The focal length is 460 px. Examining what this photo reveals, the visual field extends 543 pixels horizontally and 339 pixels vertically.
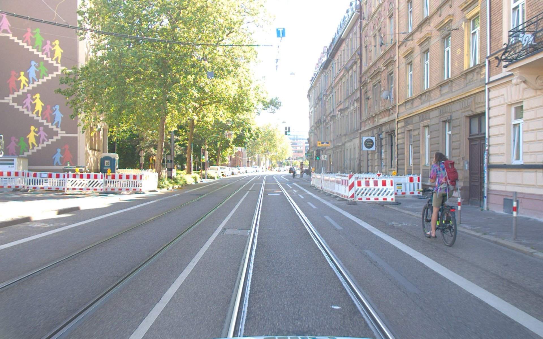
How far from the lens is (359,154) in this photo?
129ft

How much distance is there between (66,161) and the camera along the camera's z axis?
31393mm

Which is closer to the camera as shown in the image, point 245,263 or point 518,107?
point 245,263

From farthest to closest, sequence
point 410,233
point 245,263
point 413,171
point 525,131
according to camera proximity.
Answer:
point 413,171 → point 525,131 → point 410,233 → point 245,263

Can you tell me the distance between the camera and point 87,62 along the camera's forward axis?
97.0 ft

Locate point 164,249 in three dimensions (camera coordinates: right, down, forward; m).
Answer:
(-2.04, 1.45, 8.35)

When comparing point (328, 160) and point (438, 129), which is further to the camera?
point (328, 160)

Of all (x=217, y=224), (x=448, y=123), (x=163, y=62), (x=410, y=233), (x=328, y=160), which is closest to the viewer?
(x=410, y=233)

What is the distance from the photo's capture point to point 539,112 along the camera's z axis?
13.1m

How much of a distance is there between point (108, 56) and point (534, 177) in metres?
19.3

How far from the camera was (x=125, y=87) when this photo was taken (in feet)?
78.2

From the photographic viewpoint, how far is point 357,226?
1166cm

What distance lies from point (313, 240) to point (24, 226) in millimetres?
7356

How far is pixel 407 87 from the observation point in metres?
25.7

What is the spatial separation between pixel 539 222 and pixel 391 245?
225 inches

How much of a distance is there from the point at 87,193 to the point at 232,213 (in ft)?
41.2

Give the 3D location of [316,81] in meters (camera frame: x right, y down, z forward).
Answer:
(6.42, -12.85, 72.32)

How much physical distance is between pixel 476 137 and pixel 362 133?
64.9 feet

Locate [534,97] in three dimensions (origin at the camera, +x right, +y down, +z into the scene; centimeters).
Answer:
(755, -192, 1332)

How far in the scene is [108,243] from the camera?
8.99m

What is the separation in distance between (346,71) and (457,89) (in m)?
26.9

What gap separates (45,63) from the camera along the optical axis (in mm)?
31112

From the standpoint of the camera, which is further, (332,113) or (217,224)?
(332,113)
